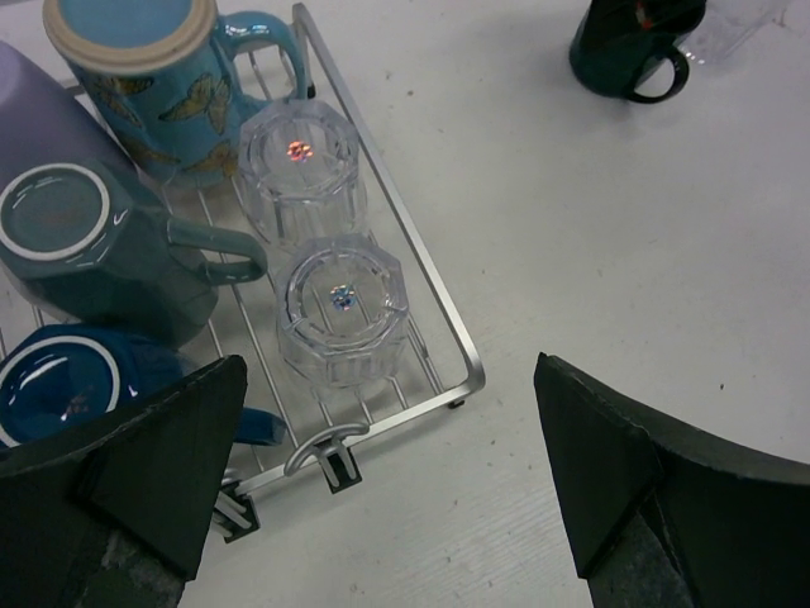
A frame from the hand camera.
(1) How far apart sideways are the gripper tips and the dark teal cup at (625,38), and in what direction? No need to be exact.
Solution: 190 millimeters right
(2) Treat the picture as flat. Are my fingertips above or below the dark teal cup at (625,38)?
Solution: below
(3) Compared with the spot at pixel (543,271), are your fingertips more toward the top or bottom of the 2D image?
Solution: bottom
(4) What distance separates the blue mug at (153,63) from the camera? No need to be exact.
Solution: roughly 241 millimeters
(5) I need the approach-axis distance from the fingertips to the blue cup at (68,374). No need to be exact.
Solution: roughly 28 millimeters
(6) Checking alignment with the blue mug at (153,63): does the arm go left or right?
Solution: left
